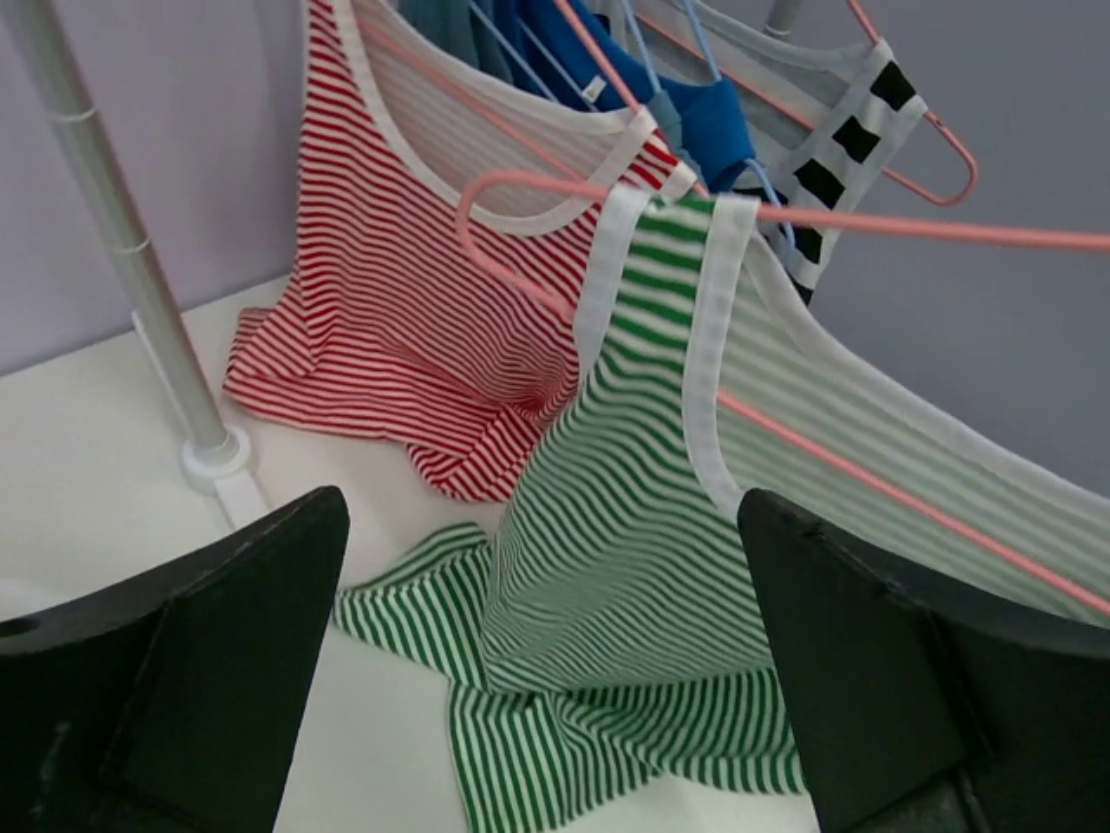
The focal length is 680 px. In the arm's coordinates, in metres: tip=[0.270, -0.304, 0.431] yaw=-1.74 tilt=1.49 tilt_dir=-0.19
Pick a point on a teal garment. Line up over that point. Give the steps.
Teal garment: at (479, 51)
Going straight down, the gripper lands at: (455, 783)
Error right in the picture ≈ -0.038 m, after correcting for the viewing angle (in raw pixels, the point is right of the landing spot)
Error up in the picture ≈ 0.428 m
Picture right, in the arm's axes = (cos(yaw), sin(yaw)) = (cos(-1.74), sin(-1.74)) = (-0.168, -0.986)
Picture up, in the arm's axes = (-sin(yaw), cos(yaw)) = (0.986, -0.168)
Move = error right · picture right + error up · picture up = -0.038 · (-0.168, -0.986) + 0.428 · (0.986, -0.168) = (0.428, -0.034) m
Goal = tip + move = (0.270, -0.304) + (0.428, -0.034) = (0.698, -0.338) m
Length of the move = √(0.428² + (-0.034)²) = 0.429 m
Lined up to begin with (within 0.02 m)? 0.429 ≥ 0.02, so no
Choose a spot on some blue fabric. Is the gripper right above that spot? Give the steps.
Blue fabric: at (715, 125)
Going straight down, the gripper lands at: (455, 783)
Error right in the picture ≈ 0.102 m
Error up in the picture ≈ 0.286 m
Picture right, in the arm's axes = (cos(yaw), sin(yaw)) = (cos(-1.74), sin(-1.74)) = (-0.168, -0.986)
Picture up, in the arm's axes = (-sin(yaw), cos(yaw)) = (0.986, -0.168)
Move = error right · picture right + error up · picture up = 0.102 · (-0.168, -0.986) + 0.286 · (0.986, -0.168) = (0.265, -0.149) m
Goal = tip + move = (0.270, -0.304) + (0.265, -0.149) = (0.535, -0.453) m
Length of the move = √(0.265² + (-0.149)²) = 0.304 m
Lined up (within 0.02 m)? 0.304 ≥ 0.02, so no
